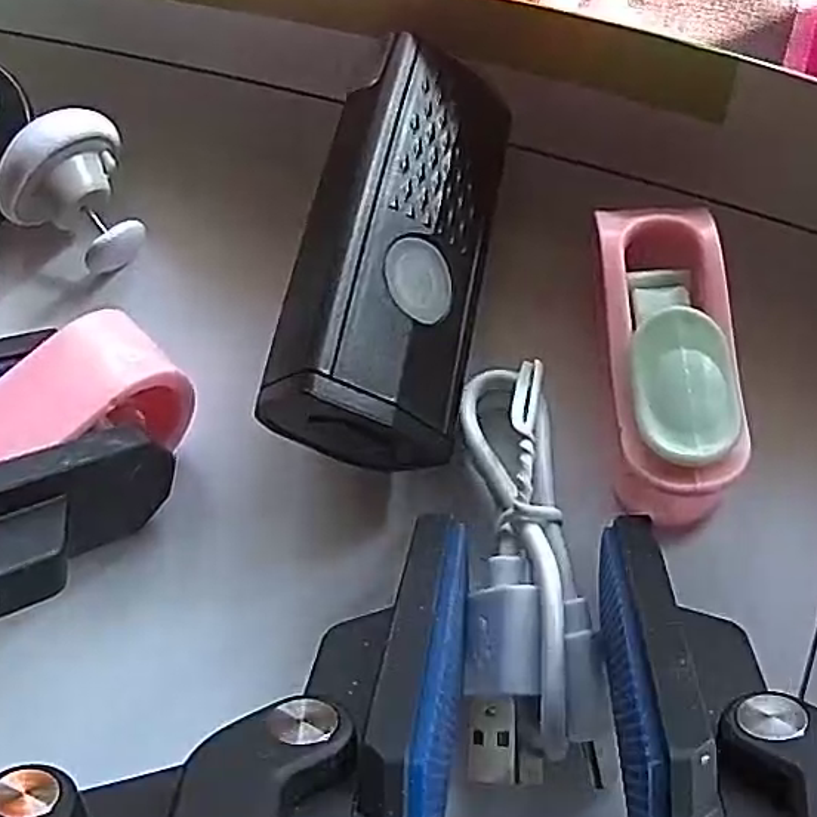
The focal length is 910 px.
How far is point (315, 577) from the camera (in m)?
0.128
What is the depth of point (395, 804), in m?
0.071
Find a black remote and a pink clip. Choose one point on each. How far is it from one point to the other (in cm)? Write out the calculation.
Black remote: at (369, 348), depth: about 11.8 cm
Pink clip: at (681, 429), depth: about 11.5 cm
Difference across the image: about 4.2 cm
Depth difference = 11.8 - 11.5 = 0.3 cm
Straight-line distance = sqrt(difference across the image^2 + depth difference^2) = sqrt(4.2^2 + 0.3^2) = 4.2 cm
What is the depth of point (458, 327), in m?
0.132
